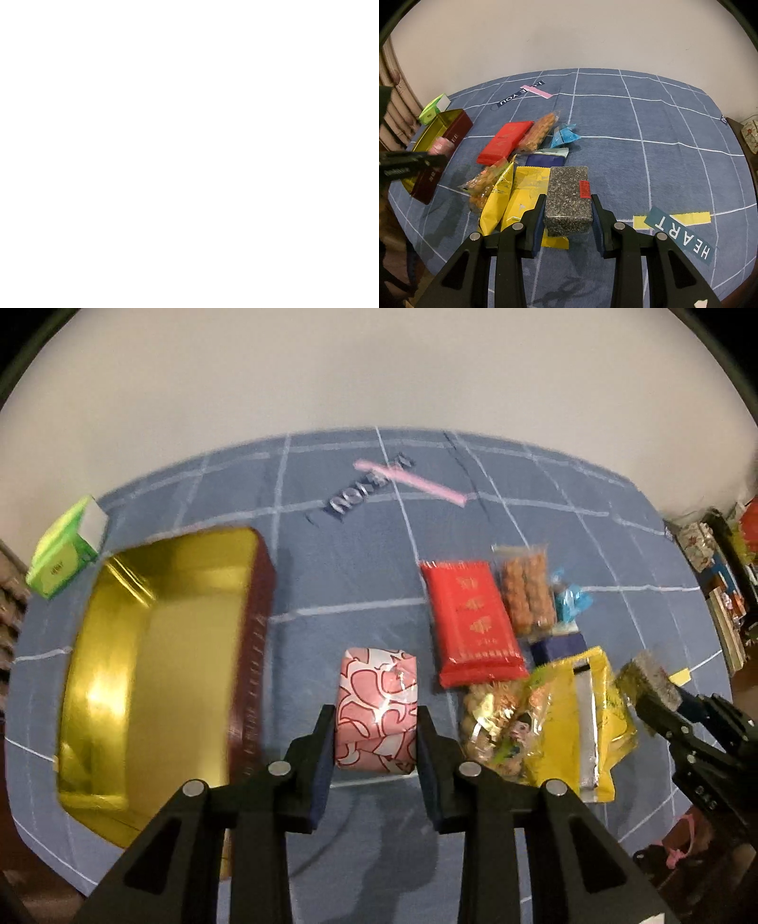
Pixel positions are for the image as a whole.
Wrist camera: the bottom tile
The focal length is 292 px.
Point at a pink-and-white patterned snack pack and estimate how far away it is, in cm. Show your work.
Position in the image: (376, 704)
Edges: (336, 710), (417, 712)
Size in the image = sqrt((417 - 336)**2 + (712 - 710)**2) = 81 px
Actual size ~ 3.2 cm
Depth = focal length * actual size / size in the image = 292 * 3.2 / 81 = 11.5 cm
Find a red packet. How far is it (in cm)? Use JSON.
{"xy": [474, 621], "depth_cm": 19.6}
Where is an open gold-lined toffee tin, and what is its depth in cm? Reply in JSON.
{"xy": [142, 658], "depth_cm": 19.4}
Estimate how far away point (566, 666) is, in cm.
16.3
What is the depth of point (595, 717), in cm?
13.5
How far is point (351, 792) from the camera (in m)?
0.167
